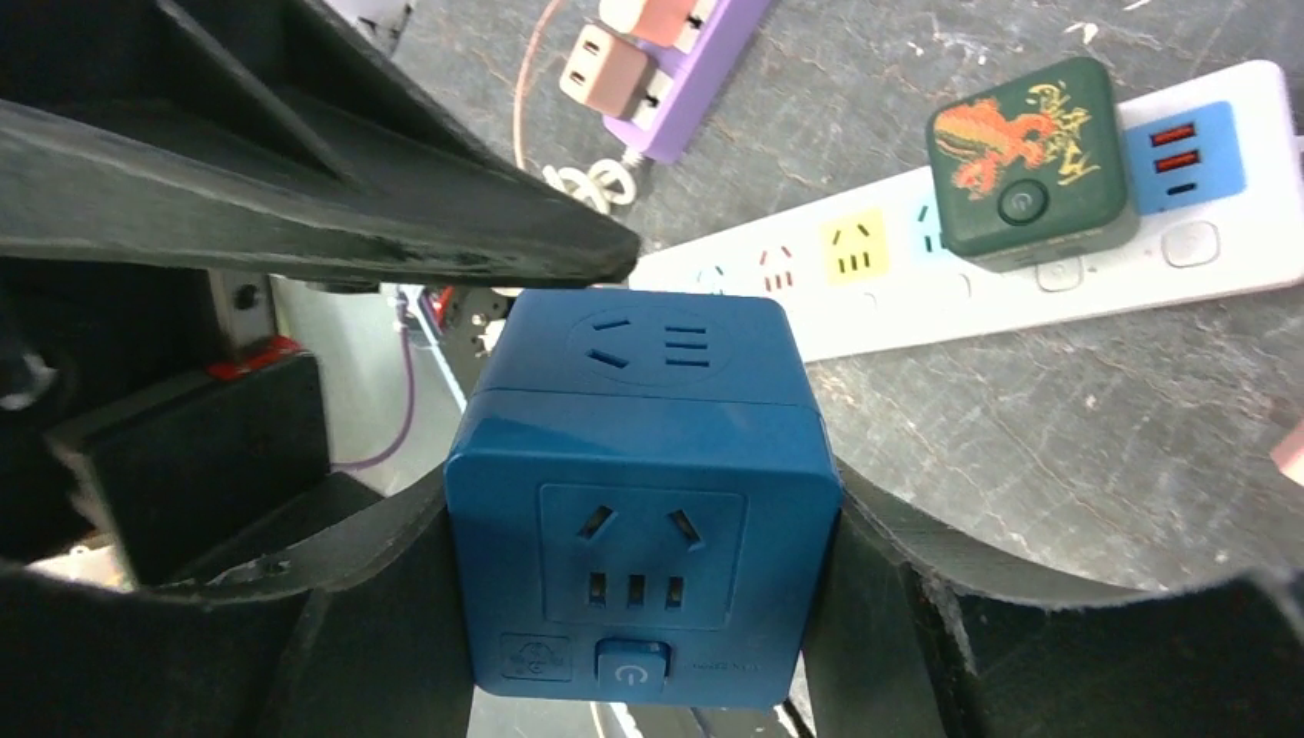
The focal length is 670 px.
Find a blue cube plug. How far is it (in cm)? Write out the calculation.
Pixel: (640, 472)
Endpoints: (447, 486), (838, 506)
Size in the image = √((838 - 447)² + (506 - 486)²) = 392 px
Actual size ≈ 5.8 cm
Distance = focal length × actual size / size in the image = 670 × 5.8 / 392 = 9.9 cm
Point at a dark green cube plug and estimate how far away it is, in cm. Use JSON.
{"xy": [1024, 142], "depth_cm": 22.1}
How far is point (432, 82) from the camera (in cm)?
61.0
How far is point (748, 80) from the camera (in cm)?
39.3
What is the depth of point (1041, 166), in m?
0.218
